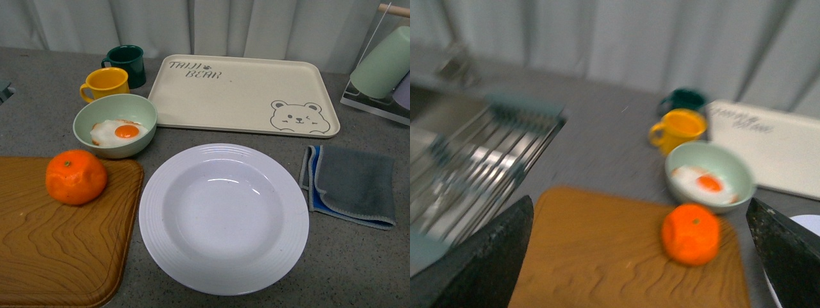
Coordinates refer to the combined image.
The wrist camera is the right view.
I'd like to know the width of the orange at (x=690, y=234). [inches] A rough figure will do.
about 3 inches
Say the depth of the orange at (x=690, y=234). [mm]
about 302 millimetres
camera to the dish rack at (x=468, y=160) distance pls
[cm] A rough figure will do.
about 51 centimetres
